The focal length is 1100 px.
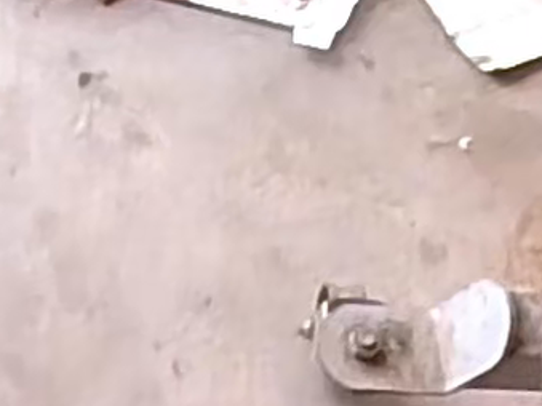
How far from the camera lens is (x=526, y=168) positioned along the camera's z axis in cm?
93.7

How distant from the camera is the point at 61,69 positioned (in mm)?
954

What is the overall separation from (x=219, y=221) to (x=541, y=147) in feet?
0.95

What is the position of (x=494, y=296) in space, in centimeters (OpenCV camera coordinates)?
(13.9, 5.8, 69.5)

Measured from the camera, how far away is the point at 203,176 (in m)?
0.90

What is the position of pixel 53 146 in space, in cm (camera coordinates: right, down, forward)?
(-18.0, -4.7, 90.0)

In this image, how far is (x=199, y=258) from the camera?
854 mm

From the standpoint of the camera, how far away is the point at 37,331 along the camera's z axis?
2.635ft

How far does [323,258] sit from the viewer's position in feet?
2.86

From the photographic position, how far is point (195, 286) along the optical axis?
0.84 m

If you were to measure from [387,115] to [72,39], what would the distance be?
0.947 ft

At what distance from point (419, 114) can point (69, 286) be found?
338 mm

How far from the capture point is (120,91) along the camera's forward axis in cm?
94.2

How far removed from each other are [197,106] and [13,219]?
0.19m

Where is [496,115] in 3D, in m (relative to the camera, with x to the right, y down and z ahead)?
(0.196, -0.077, 0.963)

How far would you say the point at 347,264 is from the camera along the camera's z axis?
87.0cm
